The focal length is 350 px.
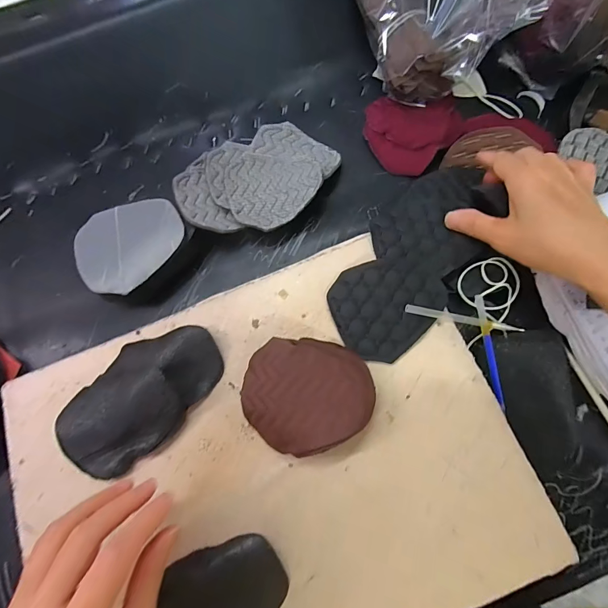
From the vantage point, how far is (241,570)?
276 mm

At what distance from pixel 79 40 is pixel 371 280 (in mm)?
411

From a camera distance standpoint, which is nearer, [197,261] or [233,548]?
[233,548]

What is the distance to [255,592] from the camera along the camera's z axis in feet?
0.900

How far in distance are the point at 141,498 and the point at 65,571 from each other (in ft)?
0.160

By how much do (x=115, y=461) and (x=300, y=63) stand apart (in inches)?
18.03

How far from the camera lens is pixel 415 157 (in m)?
0.371

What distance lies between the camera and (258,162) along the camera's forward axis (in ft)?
1.222

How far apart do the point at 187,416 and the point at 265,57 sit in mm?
405

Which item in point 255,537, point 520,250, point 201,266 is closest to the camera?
point 520,250

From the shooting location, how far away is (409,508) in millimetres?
275

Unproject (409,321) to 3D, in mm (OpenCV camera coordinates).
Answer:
(93, 15, 306)

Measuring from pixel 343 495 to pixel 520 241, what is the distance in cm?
23.8

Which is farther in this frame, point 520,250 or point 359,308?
point 359,308

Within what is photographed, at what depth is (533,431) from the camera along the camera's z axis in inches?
11.64

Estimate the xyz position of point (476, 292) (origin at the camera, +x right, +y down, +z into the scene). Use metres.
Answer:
(0.156, -0.011, 0.312)

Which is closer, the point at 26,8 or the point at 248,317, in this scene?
the point at 248,317

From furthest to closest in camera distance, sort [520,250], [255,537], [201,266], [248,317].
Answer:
1. [201,266]
2. [248,317]
3. [255,537]
4. [520,250]

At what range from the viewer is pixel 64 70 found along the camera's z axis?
39.2cm

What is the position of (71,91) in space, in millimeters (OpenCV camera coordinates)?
(-257, -237, 398)

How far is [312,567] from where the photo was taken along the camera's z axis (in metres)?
0.275

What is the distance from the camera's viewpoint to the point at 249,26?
15.77 inches

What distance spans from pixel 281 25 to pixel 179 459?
0.472 metres
